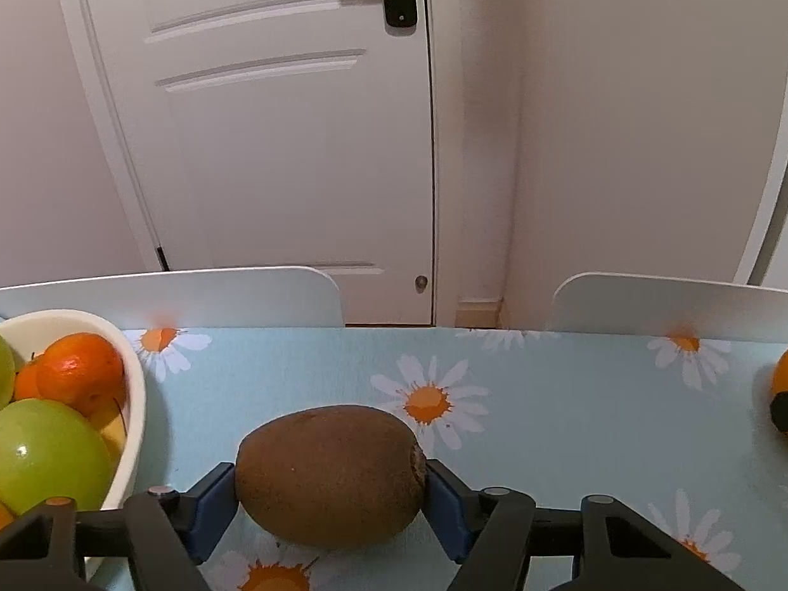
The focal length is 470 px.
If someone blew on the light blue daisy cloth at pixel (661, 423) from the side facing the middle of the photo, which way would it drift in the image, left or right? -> right
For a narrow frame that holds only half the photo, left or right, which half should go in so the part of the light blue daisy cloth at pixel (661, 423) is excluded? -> left
